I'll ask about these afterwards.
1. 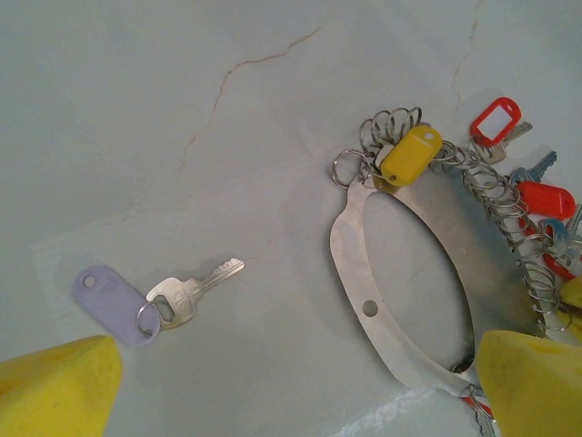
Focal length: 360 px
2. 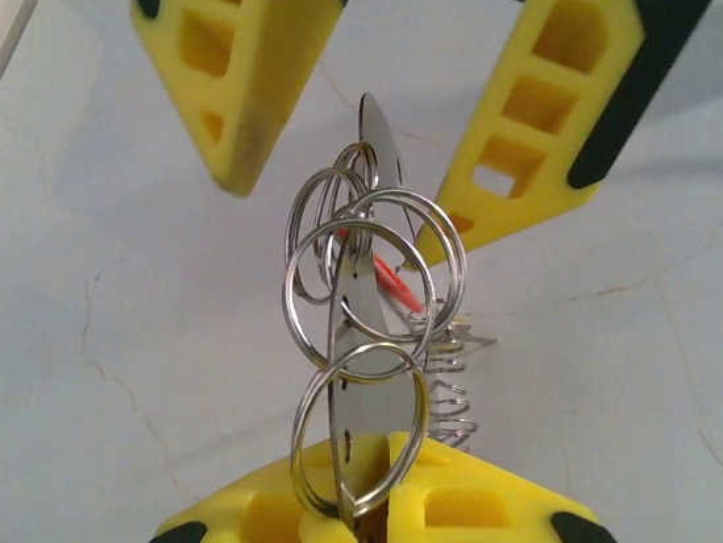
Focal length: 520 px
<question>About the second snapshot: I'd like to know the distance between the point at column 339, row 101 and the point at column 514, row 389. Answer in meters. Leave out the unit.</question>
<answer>0.248</answer>
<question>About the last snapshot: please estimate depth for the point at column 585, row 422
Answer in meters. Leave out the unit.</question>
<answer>0.254</answer>
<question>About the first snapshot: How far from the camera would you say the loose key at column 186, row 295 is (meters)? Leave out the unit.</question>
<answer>0.188</answer>
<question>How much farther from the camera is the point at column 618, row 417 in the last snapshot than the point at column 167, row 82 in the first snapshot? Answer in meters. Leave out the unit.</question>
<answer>0.045</answer>
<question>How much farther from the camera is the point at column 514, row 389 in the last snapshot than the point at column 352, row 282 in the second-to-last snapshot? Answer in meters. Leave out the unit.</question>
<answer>0.062</answer>
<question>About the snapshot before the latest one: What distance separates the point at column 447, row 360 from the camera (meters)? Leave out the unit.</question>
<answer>0.214</answer>
